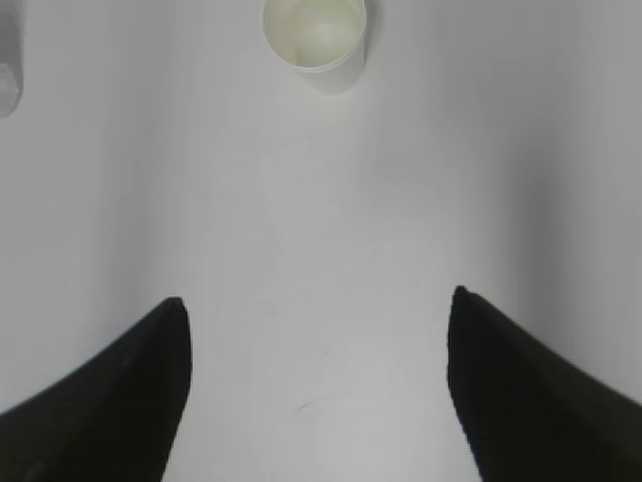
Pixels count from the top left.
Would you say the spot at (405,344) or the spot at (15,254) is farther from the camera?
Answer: the spot at (15,254)
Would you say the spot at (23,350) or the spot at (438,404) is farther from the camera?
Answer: the spot at (23,350)
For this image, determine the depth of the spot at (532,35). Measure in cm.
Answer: ~40.3 centimeters
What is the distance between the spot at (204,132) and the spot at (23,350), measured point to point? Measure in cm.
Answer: ~26.8 centimeters
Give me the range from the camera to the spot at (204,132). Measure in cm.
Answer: ~44.9 centimeters
